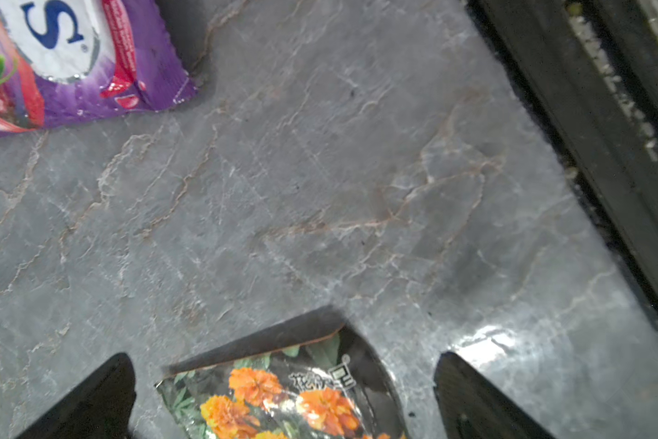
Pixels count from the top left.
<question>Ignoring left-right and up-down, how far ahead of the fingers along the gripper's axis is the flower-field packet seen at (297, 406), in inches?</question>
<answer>~0.7 in.</answer>
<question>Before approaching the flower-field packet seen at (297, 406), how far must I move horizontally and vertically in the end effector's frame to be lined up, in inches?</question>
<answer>Right by 0.1 in, then down by 1.9 in.</answer>
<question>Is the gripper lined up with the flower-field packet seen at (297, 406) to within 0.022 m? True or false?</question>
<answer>False.</answer>
